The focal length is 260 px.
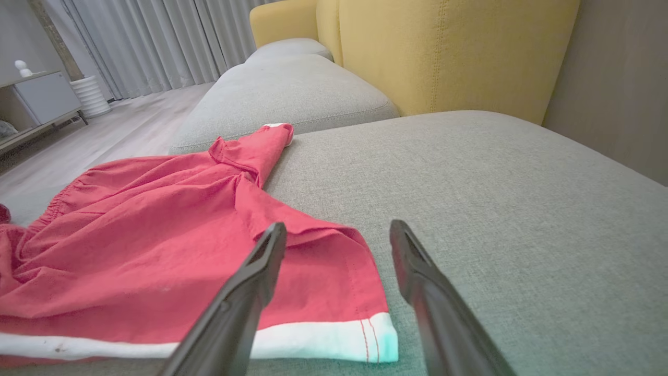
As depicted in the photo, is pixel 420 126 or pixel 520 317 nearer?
pixel 520 317

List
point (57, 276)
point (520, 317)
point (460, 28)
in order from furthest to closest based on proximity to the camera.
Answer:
point (460, 28) > point (57, 276) > point (520, 317)

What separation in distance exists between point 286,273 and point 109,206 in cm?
17.2

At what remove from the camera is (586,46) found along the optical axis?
0.474 m

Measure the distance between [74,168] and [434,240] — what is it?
2.096 meters

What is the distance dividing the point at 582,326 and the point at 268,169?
0.265 meters

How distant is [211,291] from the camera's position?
0.154 meters

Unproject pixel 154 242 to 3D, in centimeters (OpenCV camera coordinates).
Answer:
(-13.7, 2.5, 19.4)

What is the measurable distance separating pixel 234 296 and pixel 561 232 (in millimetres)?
223

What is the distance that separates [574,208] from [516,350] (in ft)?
0.470

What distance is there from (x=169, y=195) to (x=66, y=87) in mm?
3099

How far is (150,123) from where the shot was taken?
2.030 m

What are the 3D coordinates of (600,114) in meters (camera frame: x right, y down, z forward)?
(0.520, -0.184, 0.478)

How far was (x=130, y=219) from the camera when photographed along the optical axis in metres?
0.195

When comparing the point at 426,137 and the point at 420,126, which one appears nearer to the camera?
the point at 426,137

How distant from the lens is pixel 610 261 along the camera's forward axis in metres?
0.161

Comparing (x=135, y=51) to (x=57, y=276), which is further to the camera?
(x=135, y=51)

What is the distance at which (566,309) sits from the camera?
0.141m

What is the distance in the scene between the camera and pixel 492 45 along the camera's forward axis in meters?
0.465

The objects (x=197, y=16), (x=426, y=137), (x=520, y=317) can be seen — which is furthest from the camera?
(x=197, y=16)

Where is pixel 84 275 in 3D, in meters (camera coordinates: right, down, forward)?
(-0.173, 0.046, 0.172)

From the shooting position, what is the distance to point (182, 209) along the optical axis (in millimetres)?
212

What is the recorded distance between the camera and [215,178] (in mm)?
241
